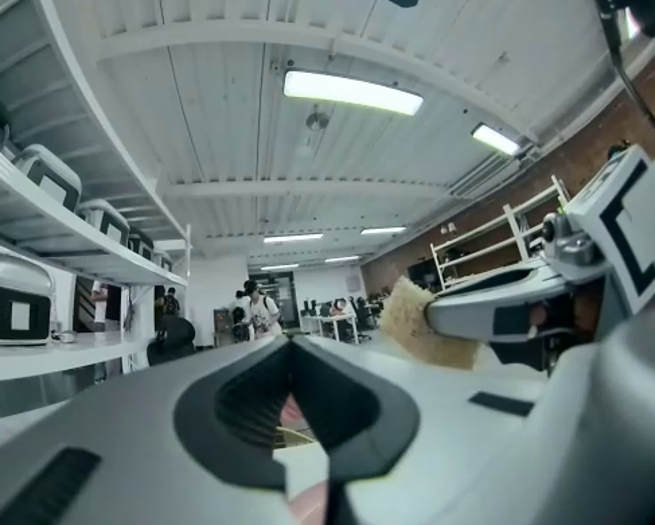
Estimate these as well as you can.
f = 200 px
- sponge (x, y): 417,322
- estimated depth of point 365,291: 21.6 ft
